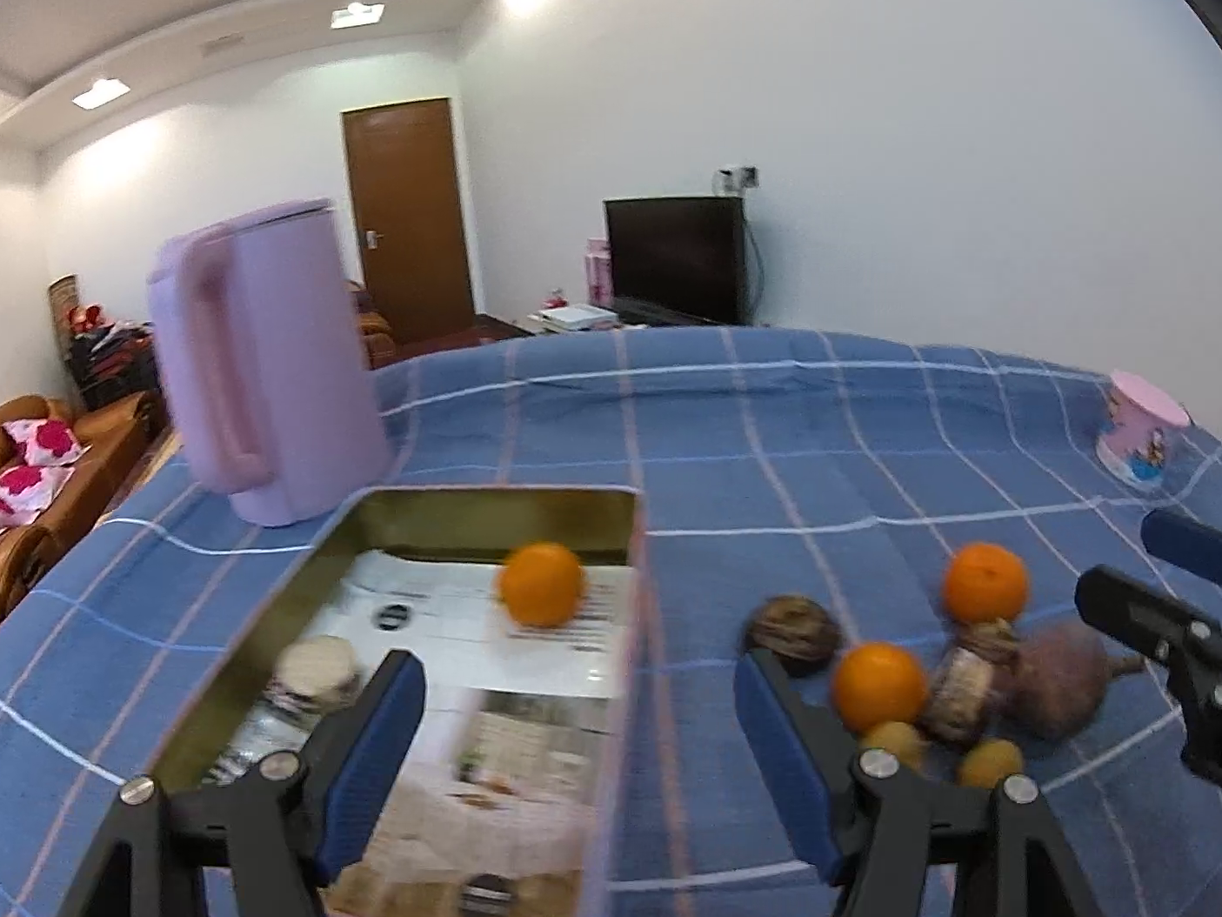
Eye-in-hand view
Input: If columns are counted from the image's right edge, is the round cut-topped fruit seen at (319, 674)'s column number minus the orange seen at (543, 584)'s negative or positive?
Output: positive
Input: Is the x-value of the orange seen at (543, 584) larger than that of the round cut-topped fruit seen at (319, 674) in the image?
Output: yes
